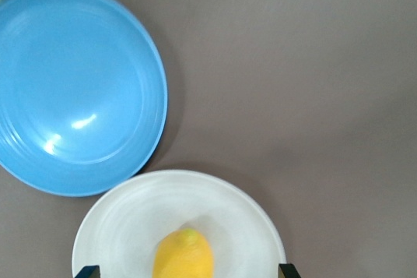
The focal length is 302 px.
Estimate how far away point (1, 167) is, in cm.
32.8
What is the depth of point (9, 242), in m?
0.345
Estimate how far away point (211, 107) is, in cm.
30.5
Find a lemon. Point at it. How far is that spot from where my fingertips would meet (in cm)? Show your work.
Where the fingertips would meet: at (189, 269), depth ~ 16.4 cm
Lemon: at (183, 271), depth ~ 27.9 cm
Forward = object depth - fingertip depth = 27.9 - 16.4 = 11.5 cm
Right of the fingertips ~ -1.4 cm
Down from the fingertips ~ 4.3 cm
Straight-line distance = sqrt(forward**2 + right**2 + down**2) = sqrt(11.5**2 + (-1.4)**2 + 4.3**2) = 12.4 cm
